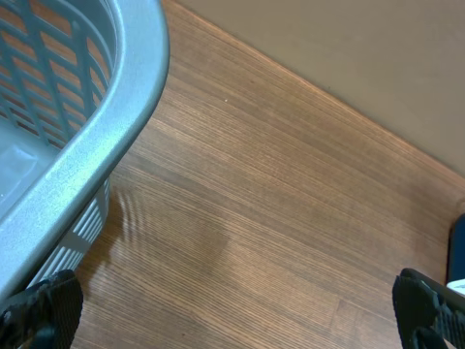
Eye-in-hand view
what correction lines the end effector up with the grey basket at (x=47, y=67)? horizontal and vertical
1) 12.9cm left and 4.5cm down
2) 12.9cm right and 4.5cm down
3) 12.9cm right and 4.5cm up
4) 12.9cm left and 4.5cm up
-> 4) 12.9cm left and 4.5cm up
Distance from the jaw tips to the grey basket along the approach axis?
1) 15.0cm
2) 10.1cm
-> 1) 15.0cm
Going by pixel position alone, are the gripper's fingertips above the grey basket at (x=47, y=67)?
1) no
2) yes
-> 1) no
